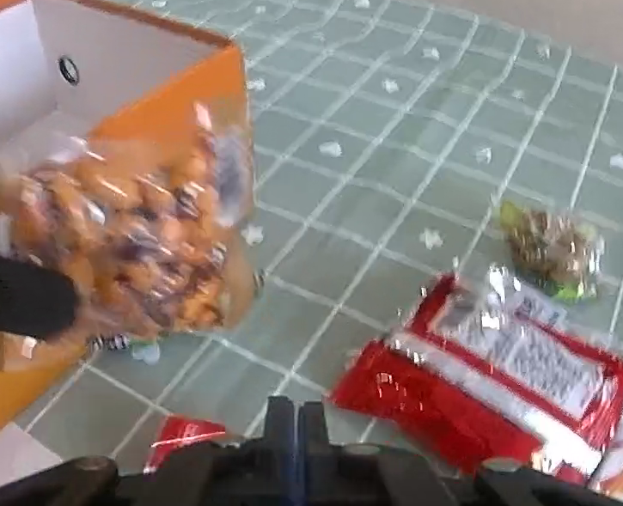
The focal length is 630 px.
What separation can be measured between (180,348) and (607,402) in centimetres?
21.0

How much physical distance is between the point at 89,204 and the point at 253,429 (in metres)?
0.164

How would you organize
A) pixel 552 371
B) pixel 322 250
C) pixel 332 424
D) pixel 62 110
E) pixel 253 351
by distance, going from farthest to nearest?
pixel 62 110
pixel 322 250
pixel 253 351
pixel 332 424
pixel 552 371

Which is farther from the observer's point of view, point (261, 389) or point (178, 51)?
point (178, 51)

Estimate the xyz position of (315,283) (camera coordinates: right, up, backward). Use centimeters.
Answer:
(0.2, -1.7, -35.6)

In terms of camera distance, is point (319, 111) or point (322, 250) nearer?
point (322, 250)

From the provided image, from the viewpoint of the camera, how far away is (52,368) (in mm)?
307

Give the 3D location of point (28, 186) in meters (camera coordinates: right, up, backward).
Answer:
(-0.071, 0.017, -0.151)

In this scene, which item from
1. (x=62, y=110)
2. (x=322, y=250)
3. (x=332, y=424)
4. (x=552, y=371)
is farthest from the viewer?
(x=62, y=110)

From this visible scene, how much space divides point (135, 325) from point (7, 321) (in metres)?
0.059

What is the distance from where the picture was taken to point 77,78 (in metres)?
0.440

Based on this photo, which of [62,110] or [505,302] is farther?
[62,110]

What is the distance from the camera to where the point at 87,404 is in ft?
0.990

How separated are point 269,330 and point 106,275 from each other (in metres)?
0.172

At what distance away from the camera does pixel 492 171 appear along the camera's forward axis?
0.428m

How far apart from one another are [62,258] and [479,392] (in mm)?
183

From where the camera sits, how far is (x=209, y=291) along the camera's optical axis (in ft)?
0.633

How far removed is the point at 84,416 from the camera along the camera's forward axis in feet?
0.974

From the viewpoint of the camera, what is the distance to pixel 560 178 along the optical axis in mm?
423

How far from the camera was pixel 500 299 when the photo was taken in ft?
1.036

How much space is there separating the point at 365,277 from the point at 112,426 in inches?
6.22

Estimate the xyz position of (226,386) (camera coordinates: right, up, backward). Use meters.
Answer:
(-0.041, -0.065, -0.309)

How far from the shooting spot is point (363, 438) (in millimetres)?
290
